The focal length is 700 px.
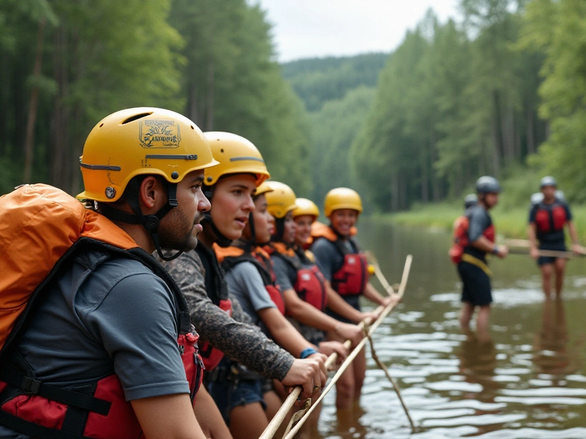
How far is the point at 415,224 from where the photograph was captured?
6209cm

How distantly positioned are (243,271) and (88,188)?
74.9 inches

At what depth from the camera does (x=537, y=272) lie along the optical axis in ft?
66.0

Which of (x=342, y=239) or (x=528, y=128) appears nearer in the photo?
(x=342, y=239)

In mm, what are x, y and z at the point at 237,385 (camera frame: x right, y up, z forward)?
(-347, -1043, 4367)

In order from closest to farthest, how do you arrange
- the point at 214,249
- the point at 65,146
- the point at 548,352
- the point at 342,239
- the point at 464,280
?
1. the point at 214,249
2. the point at 342,239
3. the point at 548,352
4. the point at 464,280
5. the point at 65,146

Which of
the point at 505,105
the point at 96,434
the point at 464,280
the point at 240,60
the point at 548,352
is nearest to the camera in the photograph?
the point at 96,434

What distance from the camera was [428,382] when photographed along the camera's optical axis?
797cm

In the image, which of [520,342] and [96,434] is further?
[520,342]

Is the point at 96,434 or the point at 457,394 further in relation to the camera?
the point at 457,394

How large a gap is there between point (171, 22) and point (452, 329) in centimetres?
3373

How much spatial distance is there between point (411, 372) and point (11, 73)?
32.1 metres

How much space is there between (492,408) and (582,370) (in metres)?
2.00

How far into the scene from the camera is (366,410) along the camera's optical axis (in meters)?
6.92

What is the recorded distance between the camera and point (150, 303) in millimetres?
2153

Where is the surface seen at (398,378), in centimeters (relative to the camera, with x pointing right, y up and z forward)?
(123, -186, 818)

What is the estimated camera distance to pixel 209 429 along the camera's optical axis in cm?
362

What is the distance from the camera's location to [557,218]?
14642mm

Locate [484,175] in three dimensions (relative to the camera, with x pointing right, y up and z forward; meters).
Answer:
(17.56, 4.00, 64.36)

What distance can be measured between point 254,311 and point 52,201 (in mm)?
2224

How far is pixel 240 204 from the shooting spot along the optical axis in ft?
13.3

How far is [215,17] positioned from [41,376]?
135ft

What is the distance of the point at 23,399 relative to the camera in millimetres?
2199
